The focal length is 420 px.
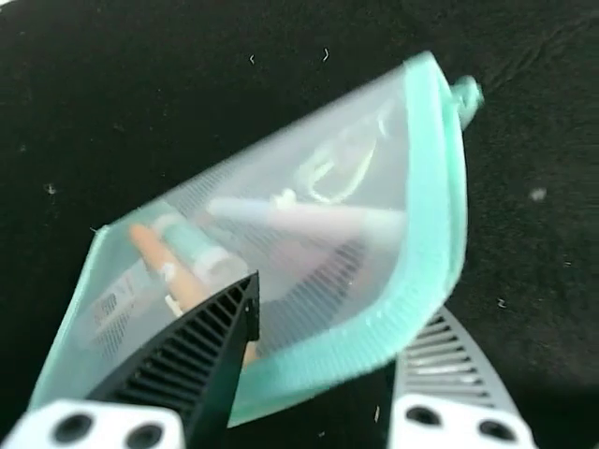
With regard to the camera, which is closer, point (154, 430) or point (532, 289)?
point (154, 430)

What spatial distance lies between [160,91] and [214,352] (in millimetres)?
296

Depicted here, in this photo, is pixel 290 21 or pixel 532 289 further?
pixel 290 21

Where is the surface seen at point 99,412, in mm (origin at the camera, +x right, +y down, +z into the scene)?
(-35, 33, 75)

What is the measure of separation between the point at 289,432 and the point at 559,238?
21.8 cm

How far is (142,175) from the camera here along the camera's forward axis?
12.36 inches

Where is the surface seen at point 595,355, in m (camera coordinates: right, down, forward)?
(0.180, 0.081, 0.257)

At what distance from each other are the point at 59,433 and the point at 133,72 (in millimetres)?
341

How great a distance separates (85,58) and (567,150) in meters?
0.40

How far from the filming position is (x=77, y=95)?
34.6cm

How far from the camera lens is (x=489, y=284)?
0.910 ft

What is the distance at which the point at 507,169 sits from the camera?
31.4 centimetres

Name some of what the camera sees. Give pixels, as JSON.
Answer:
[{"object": "stationery", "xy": [282, 215]}, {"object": "pouch", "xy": [309, 235]}, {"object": "teal zip band", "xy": [440, 215]}]

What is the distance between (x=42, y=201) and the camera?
0.31 m

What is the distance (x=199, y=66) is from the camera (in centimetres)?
35.8

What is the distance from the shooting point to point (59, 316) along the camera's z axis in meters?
0.27

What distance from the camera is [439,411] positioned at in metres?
0.08
